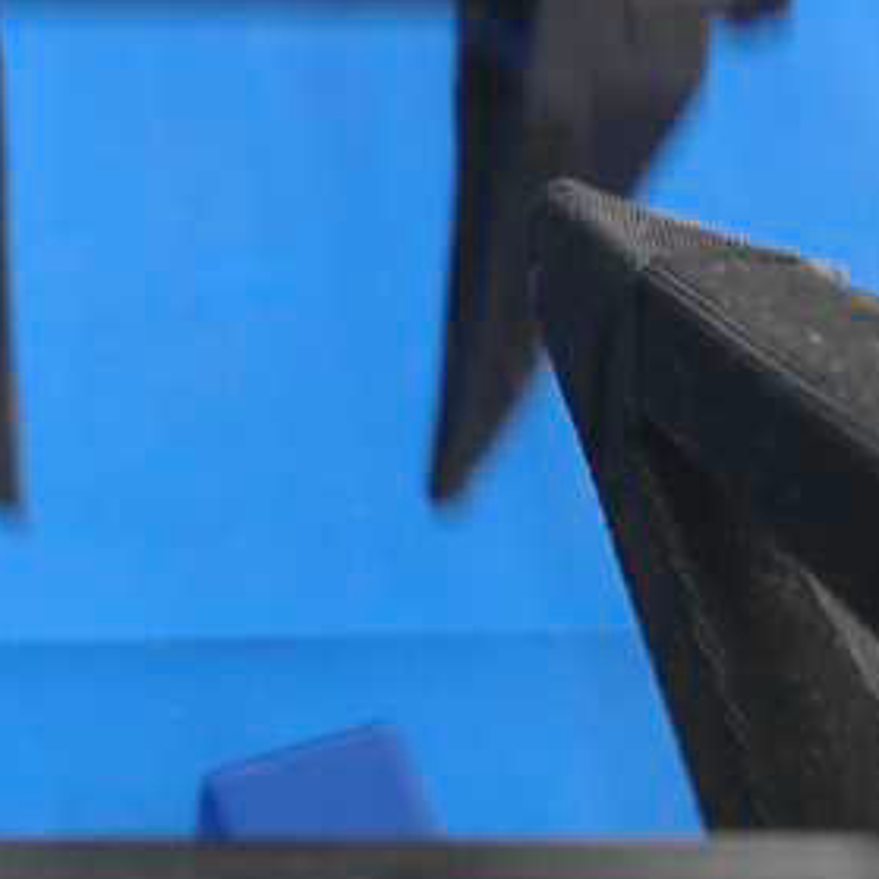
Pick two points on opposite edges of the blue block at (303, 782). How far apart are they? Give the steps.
Physical size ≈ 3.9 cm
Endpoints: (202, 784), (419, 780)
Size in pixels = sqrt((419 - 202)^2 + (784 - 780)^2) = 217 px
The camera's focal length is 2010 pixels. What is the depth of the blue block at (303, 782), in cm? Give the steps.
Distance = focal length * physical size / size in pixels = 2010 * 3.9 / 217 = 36.1 cm
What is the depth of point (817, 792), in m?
0.121
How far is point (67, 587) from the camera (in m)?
0.429
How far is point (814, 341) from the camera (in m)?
0.116
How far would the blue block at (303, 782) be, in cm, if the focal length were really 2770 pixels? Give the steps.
Distance = focal length * physical size / size in pixels = 2770 * 3.9 / 217 = 49.8 cm
